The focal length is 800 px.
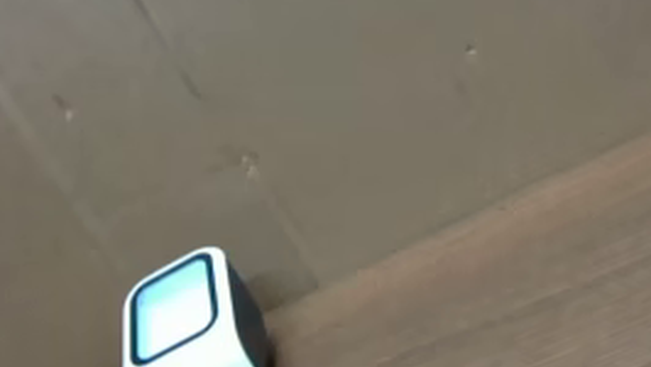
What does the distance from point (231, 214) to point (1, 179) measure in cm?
19.1

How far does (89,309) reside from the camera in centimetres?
69.9

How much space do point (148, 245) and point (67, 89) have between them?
142 millimetres

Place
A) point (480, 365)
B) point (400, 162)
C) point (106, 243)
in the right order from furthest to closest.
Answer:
point (106, 243)
point (400, 162)
point (480, 365)

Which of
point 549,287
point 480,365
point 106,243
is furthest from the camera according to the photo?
point 106,243

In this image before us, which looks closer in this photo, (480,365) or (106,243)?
(480,365)

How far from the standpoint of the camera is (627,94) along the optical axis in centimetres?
59.1

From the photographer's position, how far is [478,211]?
2.065ft

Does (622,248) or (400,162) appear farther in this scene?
(400,162)

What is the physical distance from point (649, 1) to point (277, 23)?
26.7 cm

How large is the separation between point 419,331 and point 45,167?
0.340 metres

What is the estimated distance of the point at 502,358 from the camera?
441 mm

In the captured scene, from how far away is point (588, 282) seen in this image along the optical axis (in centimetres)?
46.1

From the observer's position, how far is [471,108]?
1.992ft

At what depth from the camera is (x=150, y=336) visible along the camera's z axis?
0.556m

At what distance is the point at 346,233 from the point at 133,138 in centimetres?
18.6

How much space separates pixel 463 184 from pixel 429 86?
8.3cm

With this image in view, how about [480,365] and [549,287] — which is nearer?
[480,365]

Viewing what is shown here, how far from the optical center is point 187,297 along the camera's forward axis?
570 mm

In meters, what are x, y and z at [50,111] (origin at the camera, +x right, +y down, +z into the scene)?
(-0.215, -0.055, 0.638)

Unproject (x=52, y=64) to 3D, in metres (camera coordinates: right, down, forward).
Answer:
(-0.208, -0.089, 0.625)

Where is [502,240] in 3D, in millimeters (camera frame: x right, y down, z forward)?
(128, 42, 565)

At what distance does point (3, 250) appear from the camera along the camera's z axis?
0.686 metres
